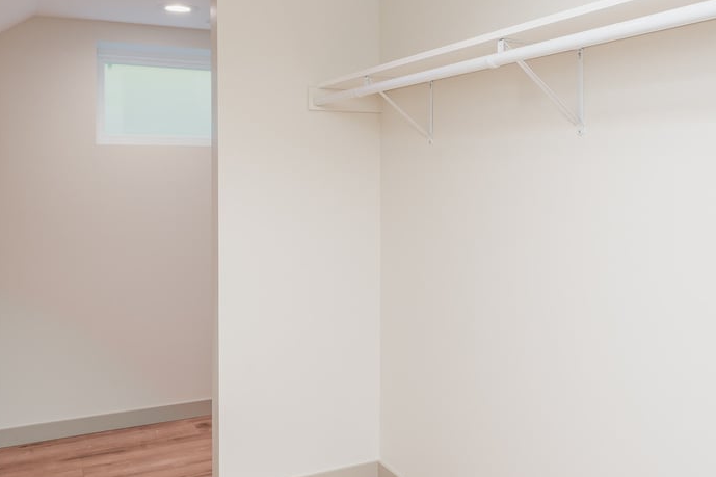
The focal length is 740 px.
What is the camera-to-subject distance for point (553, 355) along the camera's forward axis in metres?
2.48

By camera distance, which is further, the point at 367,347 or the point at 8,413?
the point at 8,413

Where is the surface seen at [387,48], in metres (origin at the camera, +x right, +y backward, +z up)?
(0.14, -3.50, 0.91)

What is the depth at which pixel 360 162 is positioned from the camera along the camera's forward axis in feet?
11.6

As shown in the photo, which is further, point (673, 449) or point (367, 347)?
point (367, 347)

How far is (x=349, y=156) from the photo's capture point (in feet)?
11.5

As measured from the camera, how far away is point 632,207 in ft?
6.86

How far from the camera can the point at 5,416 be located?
4273 mm

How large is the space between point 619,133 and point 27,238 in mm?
3370

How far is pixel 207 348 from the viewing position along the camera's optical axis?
4.75m

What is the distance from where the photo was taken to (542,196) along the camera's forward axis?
97.4 inches

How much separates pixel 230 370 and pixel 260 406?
8.7 inches

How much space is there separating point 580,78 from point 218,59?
168 cm

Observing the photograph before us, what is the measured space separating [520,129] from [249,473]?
76.9 inches

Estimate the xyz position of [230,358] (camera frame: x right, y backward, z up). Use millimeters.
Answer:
(-555, -3357, -516)

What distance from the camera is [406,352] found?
11.3 feet

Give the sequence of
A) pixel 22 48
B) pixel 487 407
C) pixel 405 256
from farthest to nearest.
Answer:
pixel 22 48 > pixel 405 256 > pixel 487 407

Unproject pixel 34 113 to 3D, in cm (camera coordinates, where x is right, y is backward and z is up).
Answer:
(-179, -419, 70)

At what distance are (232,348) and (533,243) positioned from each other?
148 cm

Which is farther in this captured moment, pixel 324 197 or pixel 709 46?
pixel 324 197

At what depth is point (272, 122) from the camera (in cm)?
334

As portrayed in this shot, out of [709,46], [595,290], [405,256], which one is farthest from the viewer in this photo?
[405,256]

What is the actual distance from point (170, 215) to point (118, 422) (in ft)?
4.05
